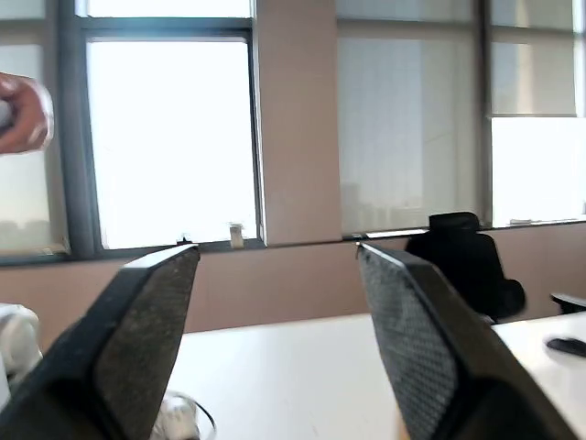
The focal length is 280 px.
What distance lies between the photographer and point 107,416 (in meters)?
0.06

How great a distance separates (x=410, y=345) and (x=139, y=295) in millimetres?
66

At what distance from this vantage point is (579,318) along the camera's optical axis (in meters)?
0.79

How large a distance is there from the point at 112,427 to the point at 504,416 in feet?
0.25

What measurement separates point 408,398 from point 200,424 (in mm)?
579

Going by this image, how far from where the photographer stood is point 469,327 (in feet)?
0.19

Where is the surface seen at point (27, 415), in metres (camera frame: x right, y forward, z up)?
(-0.043, 0.044, -0.029)

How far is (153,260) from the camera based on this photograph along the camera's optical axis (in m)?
0.08

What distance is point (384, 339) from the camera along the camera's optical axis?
0.08m

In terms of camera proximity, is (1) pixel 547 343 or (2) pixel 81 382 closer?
(2) pixel 81 382

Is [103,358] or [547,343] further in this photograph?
[547,343]

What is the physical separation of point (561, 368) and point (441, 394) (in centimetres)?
80.3

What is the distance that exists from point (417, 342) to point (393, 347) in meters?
0.01

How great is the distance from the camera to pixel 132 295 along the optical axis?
65 millimetres

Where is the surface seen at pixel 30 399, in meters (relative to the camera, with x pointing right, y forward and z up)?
(-0.043, 0.045, -0.027)

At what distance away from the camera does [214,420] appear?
1.728 feet

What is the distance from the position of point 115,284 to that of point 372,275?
7.3 centimetres

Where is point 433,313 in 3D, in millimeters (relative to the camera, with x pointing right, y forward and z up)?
(32, 61, -17)

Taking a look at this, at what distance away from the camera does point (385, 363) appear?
0.269 feet

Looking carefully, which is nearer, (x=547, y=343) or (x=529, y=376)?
(x=529, y=376)

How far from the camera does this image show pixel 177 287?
83mm
